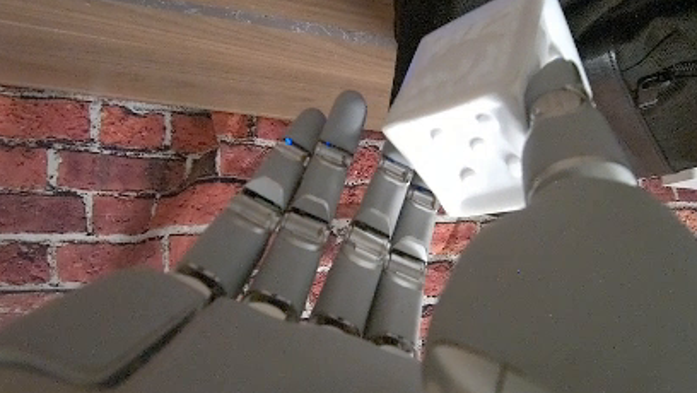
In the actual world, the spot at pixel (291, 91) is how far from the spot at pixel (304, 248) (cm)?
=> The Euclidean distance from the spot at pixel (291, 91) to the spot at pixel (304, 248) measures 48.6 cm.
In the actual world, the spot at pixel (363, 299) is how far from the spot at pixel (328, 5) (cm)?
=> The Euclidean distance from the spot at pixel (363, 299) to the spot at pixel (328, 5) measures 34.7 cm.
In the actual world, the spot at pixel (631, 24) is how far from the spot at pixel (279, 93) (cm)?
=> The Euclidean distance from the spot at pixel (631, 24) to the spot at pixel (279, 93) measures 46.7 cm.
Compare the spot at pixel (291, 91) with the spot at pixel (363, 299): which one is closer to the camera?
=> Out of the spot at pixel (291, 91) and the spot at pixel (363, 299), closest to the camera is the spot at pixel (363, 299).
